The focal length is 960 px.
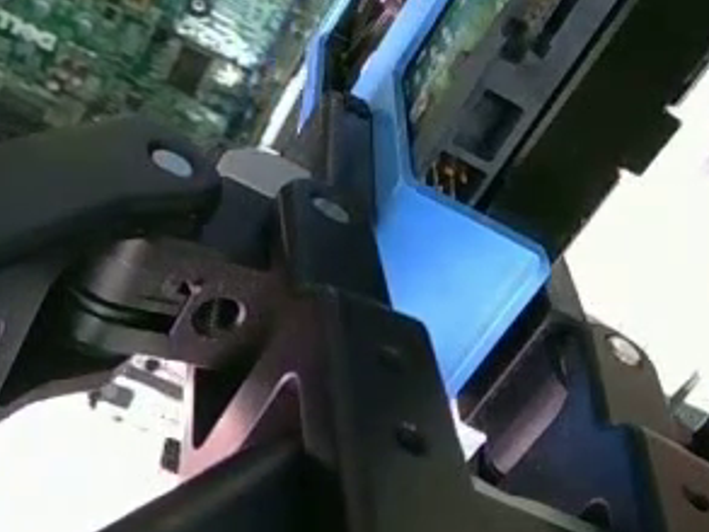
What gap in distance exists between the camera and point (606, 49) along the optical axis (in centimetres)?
12.3

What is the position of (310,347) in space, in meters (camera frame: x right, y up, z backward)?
(-0.004, -0.008, -0.092)

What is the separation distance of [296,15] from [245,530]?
0.36 metres

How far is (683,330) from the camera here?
0.52m

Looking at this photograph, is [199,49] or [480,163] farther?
[199,49]

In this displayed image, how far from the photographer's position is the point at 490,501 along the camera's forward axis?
0.296 ft

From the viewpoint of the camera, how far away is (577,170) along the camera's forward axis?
0.13 m

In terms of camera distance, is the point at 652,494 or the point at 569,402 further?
the point at 569,402

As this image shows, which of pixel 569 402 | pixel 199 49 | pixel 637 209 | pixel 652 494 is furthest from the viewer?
pixel 637 209

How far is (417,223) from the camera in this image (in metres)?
0.13

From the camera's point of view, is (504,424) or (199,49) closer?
(504,424)

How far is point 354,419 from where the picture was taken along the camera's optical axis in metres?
0.08

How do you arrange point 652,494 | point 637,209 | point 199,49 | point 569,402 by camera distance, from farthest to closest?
point 637,209 → point 199,49 → point 569,402 → point 652,494

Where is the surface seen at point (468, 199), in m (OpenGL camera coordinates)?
(0.016, 0.009, -0.134)

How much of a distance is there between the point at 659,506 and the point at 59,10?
37.6 centimetres

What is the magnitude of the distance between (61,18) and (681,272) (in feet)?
1.08

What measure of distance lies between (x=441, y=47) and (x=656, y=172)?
35.2 cm

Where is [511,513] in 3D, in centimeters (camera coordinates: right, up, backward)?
(1.5, -2.3, -9.0)

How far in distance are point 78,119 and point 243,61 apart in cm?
8.1

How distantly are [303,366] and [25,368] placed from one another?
0.03m

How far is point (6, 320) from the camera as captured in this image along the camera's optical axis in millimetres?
95

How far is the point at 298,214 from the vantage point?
0.371 ft

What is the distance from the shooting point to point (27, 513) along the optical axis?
1.949 ft
